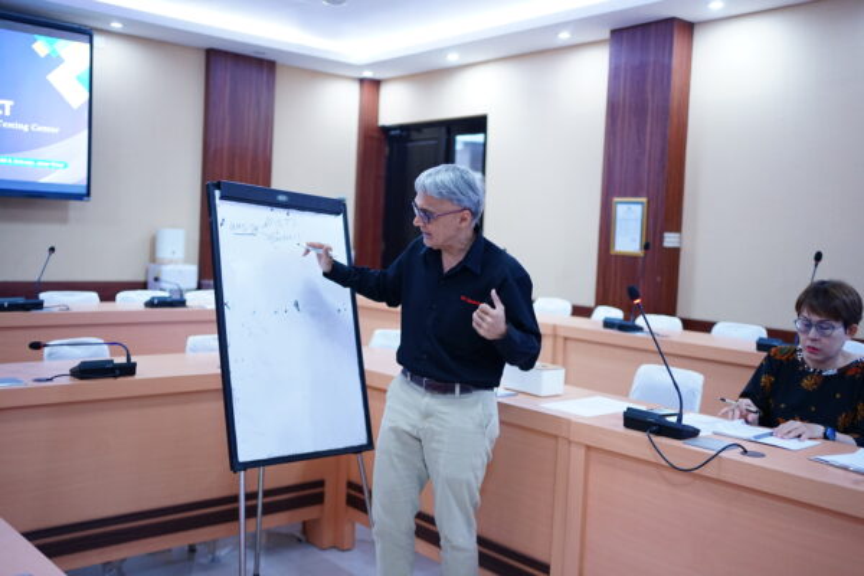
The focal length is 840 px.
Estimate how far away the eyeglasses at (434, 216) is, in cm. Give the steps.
Edge pixels: (412, 202), (468, 210)
True span parallel to the image plane ≈ 17.3 cm
Span in pixels = sqrt((468 - 412)^2 + (210 - 202)^2) = 57 px
Distance from the camera = focal length * true span / span in pixels = 840 * 17.3 / 57 = 254.9 cm
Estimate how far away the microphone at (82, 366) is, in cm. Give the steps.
Edge pixels: (28, 348), (127, 346)
True span parallel to the image plane ≈ 35.8 cm
Span in pixels = sqrt((127 - 28)^2 + (348 - 346)^2) = 99 px
Distance from the camera = focal length * true span / span in pixels = 840 * 35.8 / 99 = 303.8 cm
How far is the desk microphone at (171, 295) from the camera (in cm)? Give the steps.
Edge pixels: (144, 302), (186, 302)
True span parallel to the image plane ≈ 23.5 cm
Span in pixels = 186 - 144 = 42 px
Distance from the camera = focal length * true span / span in pixels = 840 * 23.5 / 42 = 470.0 cm
